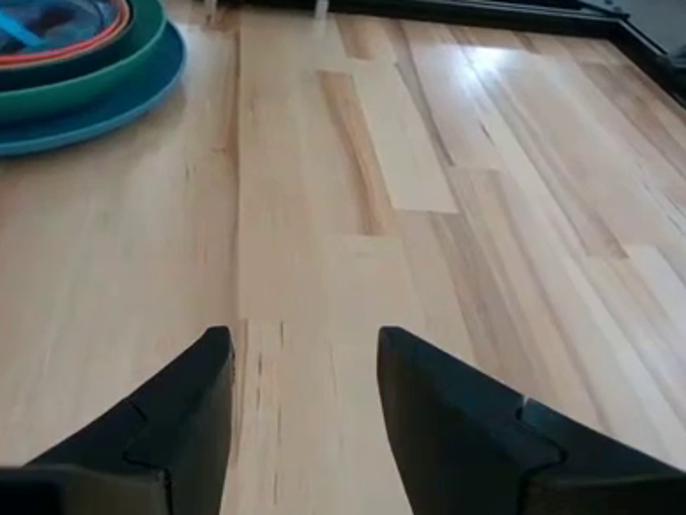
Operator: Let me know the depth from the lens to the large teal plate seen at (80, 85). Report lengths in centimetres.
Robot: About 32.1 cm.
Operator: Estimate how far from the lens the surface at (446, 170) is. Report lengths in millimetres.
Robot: About 400 mm.
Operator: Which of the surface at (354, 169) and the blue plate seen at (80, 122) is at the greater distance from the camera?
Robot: The surface at (354, 169).
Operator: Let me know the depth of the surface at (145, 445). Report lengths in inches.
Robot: About 2.3 in.
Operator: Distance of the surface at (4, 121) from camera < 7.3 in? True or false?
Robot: False.
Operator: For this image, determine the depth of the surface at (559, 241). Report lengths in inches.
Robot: About 14.4 in.
